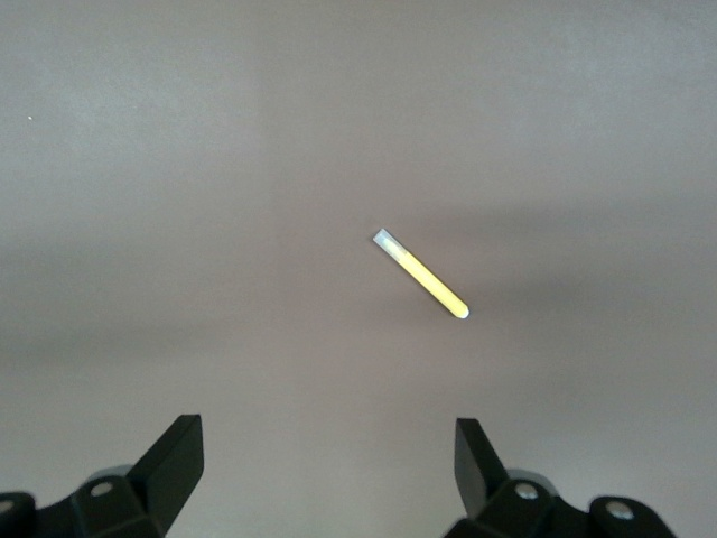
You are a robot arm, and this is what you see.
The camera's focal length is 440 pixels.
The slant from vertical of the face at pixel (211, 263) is 90°.
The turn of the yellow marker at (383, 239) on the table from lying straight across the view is 43°.
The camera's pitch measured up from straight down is 16°.
